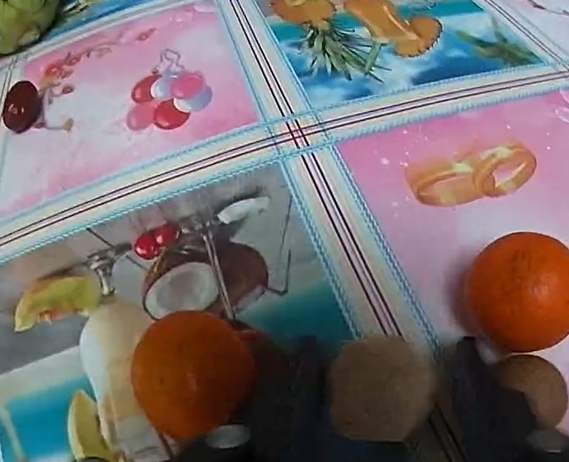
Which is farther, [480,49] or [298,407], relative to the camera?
[480,49]

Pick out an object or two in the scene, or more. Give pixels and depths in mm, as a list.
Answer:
- round brown fruit [383, 392]: 105 mm
- large orange [524, 293]: 105 mm
- bench [543, 38]: 212 mm
- dark cherry-like fruit [21, 106]: 197 mm
- small orange [193, 373]: 102 mm

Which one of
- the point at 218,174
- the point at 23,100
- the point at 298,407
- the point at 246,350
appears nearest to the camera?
the point at 298,407

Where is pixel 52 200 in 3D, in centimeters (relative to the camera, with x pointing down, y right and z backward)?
(-1.2, -9.6, -17.5)

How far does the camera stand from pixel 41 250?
0.161 meters

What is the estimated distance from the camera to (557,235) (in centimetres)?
14.2

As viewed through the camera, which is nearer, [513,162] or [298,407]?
[298,407]

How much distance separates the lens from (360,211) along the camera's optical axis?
155 millimetres

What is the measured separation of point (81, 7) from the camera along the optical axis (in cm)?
27.9

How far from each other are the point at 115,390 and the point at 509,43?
23.5cm

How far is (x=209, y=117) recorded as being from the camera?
19.0 centimetres

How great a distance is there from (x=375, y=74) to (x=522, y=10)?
12.1cm

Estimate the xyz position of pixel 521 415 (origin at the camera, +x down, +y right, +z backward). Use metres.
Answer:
(0.037, 0.045, -0.079)

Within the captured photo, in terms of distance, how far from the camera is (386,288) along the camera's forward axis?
138mm

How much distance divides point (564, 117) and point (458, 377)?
0.139 meters

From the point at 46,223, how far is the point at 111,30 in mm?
140

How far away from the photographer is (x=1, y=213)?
6.91 inches

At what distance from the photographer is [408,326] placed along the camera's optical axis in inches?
5.14
